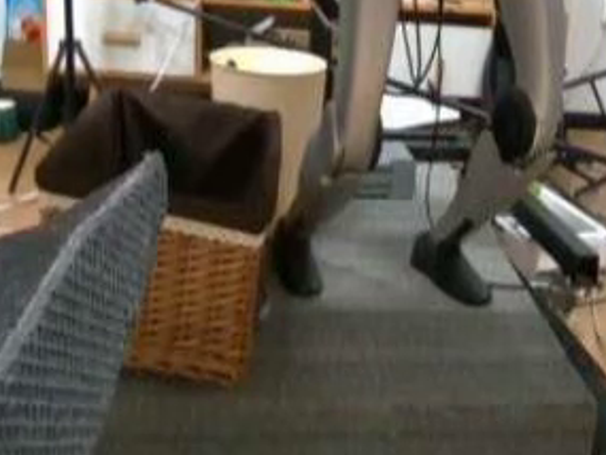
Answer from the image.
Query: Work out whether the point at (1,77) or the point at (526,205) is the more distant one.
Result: The point at (1,77) is further.
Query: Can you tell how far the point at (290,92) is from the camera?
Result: 1.38 m, roughly.
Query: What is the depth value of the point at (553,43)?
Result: 1.07 m.
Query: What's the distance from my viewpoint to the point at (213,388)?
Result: Its depth is about 1.04 m.
